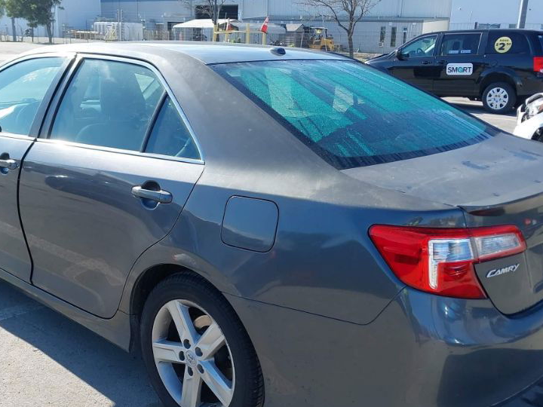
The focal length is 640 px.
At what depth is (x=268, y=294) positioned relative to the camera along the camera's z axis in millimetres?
2334

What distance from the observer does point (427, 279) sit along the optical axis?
6.87ft

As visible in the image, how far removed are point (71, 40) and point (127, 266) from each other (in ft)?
189

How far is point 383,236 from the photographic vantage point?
2.13 meters

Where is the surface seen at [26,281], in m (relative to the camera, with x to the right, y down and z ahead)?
(-1.39, 0.44, 3.58)

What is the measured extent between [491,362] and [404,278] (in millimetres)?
432

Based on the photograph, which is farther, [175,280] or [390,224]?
[175,280]

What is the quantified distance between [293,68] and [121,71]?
0.88 m

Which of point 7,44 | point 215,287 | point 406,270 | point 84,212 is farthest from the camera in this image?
point 7,44

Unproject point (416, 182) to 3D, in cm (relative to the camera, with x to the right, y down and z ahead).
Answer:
(53, -8, 234)

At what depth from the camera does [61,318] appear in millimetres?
3984

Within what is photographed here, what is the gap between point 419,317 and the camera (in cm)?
207

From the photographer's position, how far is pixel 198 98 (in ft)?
9.27

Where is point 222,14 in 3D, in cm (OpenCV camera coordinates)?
(-432, -1670, 5697)

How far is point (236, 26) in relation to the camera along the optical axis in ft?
147

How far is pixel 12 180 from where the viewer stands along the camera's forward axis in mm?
3474

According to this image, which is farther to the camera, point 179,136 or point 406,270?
point 179,136

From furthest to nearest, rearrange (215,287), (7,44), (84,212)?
(7,44) > (84,212) > (215,287)

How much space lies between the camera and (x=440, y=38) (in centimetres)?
1510

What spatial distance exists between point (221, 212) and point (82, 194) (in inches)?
36.7

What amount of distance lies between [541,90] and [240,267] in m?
13.2

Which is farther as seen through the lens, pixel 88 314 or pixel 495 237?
pixel 88 314

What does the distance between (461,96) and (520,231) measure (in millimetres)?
13673
